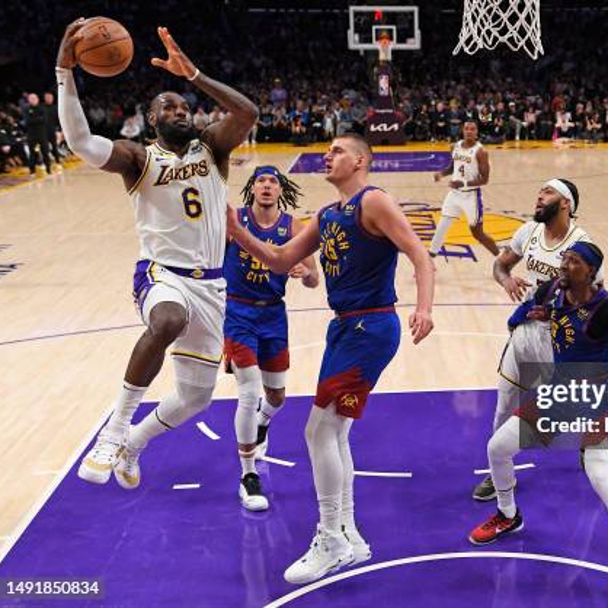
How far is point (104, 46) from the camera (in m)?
4.531
